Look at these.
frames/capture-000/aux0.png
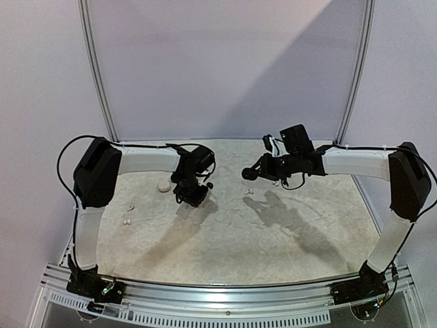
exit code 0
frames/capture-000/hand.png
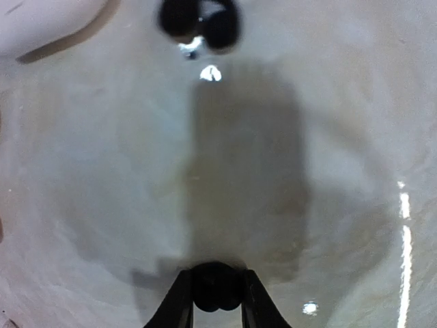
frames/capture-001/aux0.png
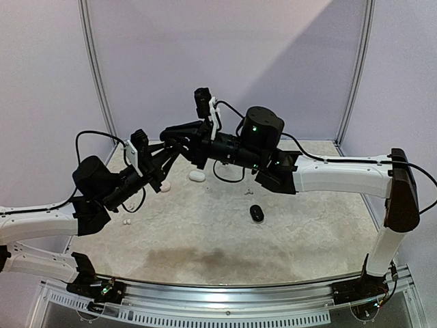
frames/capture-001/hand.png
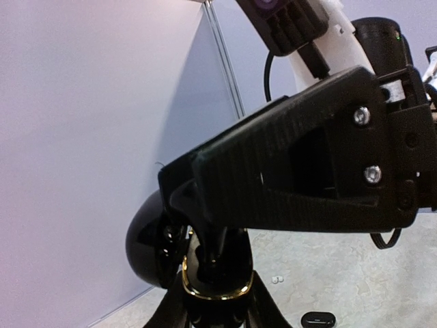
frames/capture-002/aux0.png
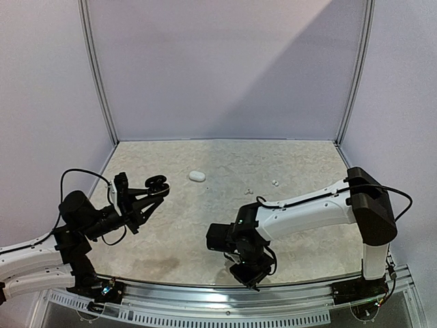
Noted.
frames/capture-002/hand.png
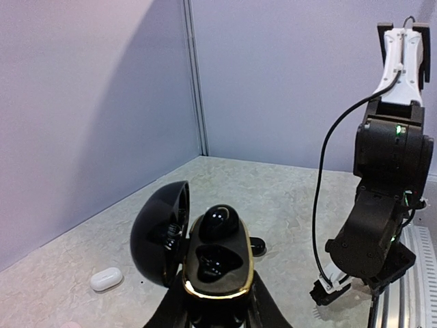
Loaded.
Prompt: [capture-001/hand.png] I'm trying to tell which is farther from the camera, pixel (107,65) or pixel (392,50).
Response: pixel (107,65)

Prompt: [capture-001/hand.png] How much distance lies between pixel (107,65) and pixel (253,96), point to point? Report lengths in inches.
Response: 22

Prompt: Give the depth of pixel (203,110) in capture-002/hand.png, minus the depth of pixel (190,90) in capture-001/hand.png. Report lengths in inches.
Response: 9

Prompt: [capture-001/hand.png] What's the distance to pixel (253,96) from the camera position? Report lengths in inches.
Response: 35

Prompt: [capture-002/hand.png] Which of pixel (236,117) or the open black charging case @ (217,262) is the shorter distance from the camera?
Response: open black charging case @ (217,262)

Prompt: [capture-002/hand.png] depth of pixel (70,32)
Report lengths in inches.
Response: 19

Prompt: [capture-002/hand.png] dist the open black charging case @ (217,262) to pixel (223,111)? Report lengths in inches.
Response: 36

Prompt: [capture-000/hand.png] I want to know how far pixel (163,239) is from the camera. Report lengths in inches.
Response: 4

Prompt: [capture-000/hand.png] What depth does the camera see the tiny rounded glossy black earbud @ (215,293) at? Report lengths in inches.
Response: 3

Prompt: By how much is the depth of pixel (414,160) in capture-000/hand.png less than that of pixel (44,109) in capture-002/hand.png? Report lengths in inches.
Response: 16

